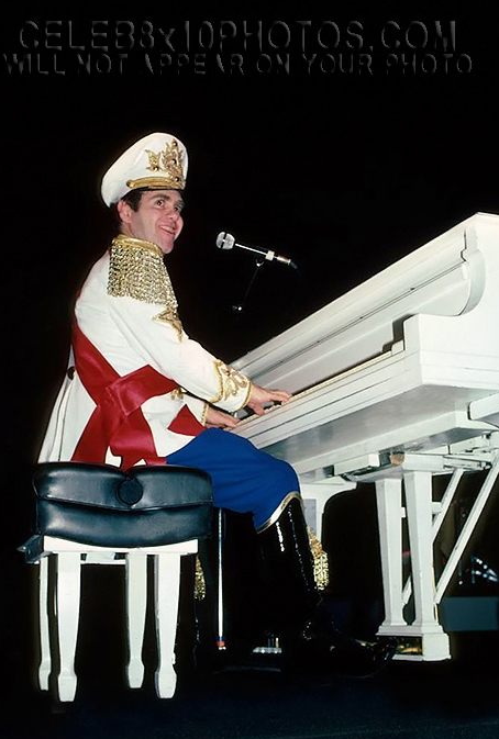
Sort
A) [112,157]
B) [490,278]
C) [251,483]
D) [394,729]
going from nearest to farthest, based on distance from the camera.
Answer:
[394,729] → [490,278] → [251,483] → [112,157]

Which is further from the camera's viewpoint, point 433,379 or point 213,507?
point 213,507

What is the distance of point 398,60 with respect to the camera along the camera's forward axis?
390 cm

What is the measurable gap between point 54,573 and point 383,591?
1.23 m

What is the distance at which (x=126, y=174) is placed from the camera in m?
2.26

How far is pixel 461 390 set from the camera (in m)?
1.76

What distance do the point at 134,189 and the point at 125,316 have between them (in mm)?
402

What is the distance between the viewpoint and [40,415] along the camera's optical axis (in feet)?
10.1

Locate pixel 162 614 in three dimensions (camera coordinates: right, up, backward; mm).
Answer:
(-196, -549, -1915)

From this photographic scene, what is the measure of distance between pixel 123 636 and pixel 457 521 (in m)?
1.38

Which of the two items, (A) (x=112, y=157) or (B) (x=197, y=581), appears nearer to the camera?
(B) (x=197, y=581)

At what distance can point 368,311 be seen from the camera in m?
2.33

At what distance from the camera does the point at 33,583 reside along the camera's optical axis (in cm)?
301

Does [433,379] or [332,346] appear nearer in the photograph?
[433,379]

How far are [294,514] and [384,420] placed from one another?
1.08 feet

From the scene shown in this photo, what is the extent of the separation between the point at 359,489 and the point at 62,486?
1527mm

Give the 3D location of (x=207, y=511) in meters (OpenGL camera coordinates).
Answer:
(-0.10, -0.33, -1.96)

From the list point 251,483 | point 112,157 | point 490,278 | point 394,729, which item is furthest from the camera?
point 112,157

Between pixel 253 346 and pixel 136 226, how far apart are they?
1.60 m

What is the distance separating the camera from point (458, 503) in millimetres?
2873

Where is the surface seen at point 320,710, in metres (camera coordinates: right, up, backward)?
(0.14, -0.68, -1.71)

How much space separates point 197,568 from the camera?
2.62 metres

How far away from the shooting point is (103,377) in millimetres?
2095
